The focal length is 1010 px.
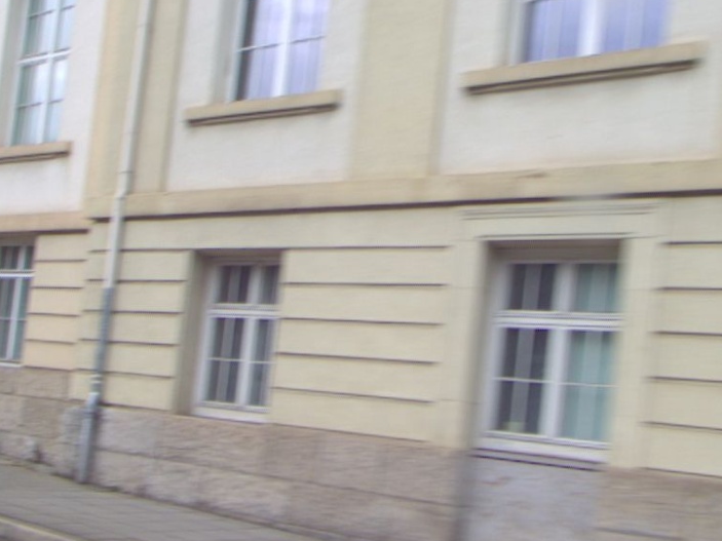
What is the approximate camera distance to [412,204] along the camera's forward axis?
35.2ft

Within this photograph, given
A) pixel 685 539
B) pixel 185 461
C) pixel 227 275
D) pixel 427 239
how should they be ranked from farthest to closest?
1. pixel 227 275
2. pixel 185 461
3. pixel 427 239
4. pixel 685 539

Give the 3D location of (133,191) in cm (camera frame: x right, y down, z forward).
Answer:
(-299, -98, 1346)

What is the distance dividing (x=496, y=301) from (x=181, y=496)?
4.44 metres

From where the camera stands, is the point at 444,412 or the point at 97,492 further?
the point at 97,492

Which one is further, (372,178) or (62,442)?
(62,442)

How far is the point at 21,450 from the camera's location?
14.7 m

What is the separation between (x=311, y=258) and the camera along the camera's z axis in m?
11.5

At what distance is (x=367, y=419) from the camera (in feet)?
34.8

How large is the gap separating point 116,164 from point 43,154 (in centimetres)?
257

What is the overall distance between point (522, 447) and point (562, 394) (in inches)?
24.8

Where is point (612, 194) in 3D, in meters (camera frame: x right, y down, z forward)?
(2.30, -0.65, 9.47)

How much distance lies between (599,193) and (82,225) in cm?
805

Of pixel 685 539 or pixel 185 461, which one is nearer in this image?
pixel 685 539

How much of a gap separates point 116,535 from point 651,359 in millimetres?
5121

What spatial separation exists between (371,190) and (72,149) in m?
6.30

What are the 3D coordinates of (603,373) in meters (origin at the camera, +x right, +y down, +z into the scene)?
(2.35, 0.96, 9.81)

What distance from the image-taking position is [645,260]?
9.22 m

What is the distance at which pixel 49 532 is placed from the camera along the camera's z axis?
8.89 meters

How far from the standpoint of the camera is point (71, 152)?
50.5 feet

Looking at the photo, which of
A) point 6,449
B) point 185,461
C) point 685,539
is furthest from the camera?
point 6,449

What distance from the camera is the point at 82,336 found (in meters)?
13.5

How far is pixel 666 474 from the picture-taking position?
872 cm
